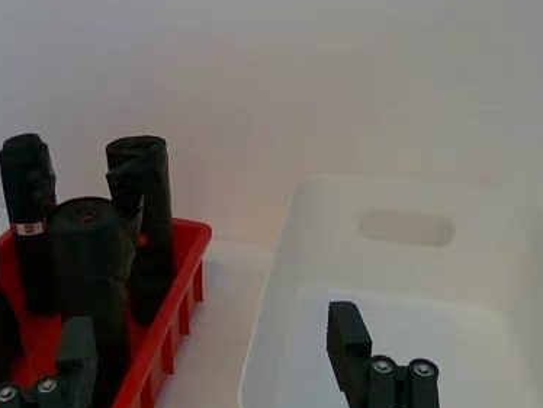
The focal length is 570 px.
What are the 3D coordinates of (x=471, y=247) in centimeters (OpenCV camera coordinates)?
(16.8, 3.6, 51.7)

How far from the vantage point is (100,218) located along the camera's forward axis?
33.0 cm

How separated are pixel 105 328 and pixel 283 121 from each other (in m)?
0.288

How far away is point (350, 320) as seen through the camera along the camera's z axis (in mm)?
164

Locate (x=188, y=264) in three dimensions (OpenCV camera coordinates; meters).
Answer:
(-0.068, 0.049, 0.466)

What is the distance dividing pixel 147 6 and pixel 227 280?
27.9 centimetres

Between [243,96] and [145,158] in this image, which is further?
[243,96]

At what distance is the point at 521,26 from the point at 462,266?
207 mm

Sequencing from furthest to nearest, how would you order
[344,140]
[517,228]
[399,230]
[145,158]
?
[344,140] > [399,230] > [517,228] > [145,158]

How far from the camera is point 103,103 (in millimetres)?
588

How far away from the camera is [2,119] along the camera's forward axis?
62.0 centimetres

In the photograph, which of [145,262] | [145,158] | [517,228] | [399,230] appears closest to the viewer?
[145,158]

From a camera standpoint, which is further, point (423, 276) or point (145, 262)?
point (423, 276)

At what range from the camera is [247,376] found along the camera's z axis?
30.6 centimetres

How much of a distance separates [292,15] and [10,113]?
1.115 feet

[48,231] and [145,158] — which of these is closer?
[48,231]

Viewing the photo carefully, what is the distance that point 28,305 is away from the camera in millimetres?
492

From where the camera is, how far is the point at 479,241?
512 mm

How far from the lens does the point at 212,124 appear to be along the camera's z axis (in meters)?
0.578

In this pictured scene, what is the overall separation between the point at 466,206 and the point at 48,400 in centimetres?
42.6

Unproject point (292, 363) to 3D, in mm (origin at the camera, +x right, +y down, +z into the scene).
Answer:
(15, 124, 466)

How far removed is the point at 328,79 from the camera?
53.4 centimetres

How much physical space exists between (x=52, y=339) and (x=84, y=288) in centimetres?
18.0
